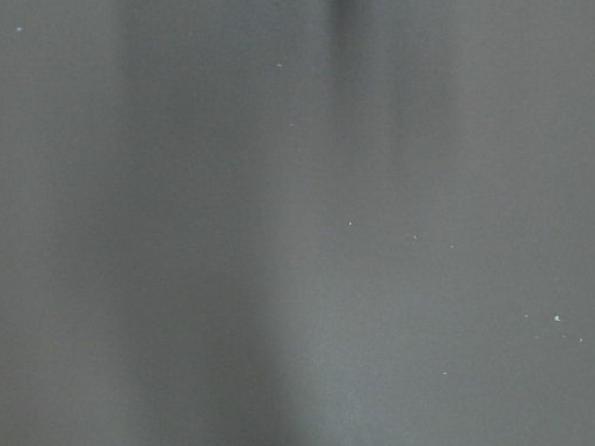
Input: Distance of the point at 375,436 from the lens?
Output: The point at 375,436 sits about 32.9 cm away.
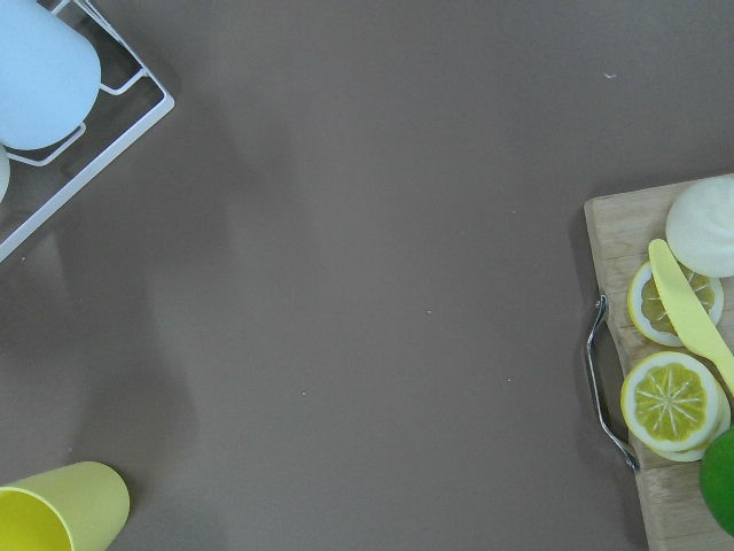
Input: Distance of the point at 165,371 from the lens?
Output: The point at 165,371 sits about 36.4 cm away.
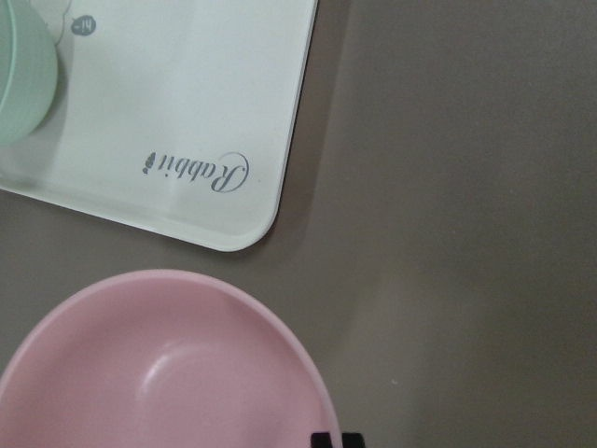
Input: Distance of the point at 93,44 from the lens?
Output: The point at 93,44 sits about 33.5 cm away.
